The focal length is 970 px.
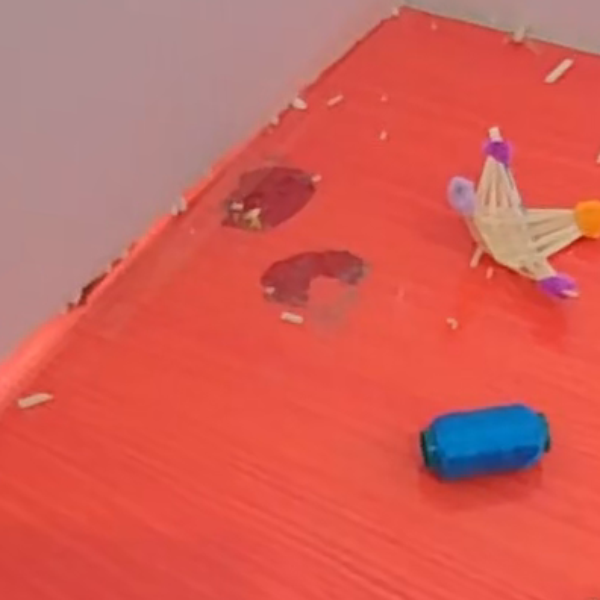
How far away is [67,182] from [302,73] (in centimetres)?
18.4

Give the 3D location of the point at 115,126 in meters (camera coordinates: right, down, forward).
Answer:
(-0.101, -0.097, 0.551)

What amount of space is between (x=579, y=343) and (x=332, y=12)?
0.972ft

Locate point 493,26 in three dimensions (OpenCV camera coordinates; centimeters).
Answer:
(13.6, -19.3, 66.9)

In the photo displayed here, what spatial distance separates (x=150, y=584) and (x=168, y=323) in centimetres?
14.1

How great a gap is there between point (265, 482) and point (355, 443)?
4.4 cm

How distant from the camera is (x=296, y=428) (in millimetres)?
446

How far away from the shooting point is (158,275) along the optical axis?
51.9 cm

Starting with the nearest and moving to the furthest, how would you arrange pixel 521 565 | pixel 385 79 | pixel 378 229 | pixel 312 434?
pixel 521 565 < pixel 312 434 < pixel 378 229 < pixel 385 79

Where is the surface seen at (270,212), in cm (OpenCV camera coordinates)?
(-1.6, -4.9, 55.2)

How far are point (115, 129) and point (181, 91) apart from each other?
0.051 m

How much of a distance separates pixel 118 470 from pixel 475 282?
0.202m

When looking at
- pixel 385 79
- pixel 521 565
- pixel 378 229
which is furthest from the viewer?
pixel 385 79

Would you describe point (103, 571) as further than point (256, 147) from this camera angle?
No

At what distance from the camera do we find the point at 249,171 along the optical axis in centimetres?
57.9

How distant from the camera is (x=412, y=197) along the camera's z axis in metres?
0.556

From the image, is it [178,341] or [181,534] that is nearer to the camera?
[181,534]

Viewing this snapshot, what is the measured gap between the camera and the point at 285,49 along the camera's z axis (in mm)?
625

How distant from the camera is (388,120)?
2.008 feet

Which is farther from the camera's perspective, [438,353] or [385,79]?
[385,79]

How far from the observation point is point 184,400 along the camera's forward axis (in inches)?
18.28

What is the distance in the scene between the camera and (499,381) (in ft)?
1.513

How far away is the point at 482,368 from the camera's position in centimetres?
46.8
